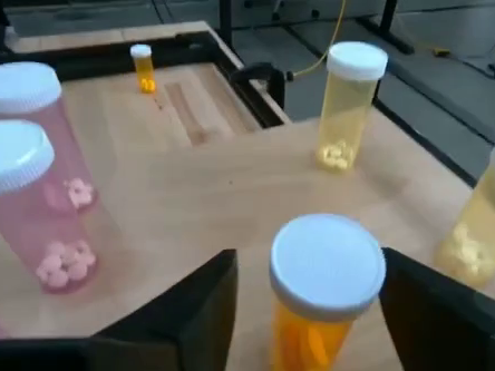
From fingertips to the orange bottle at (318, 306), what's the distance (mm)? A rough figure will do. 33
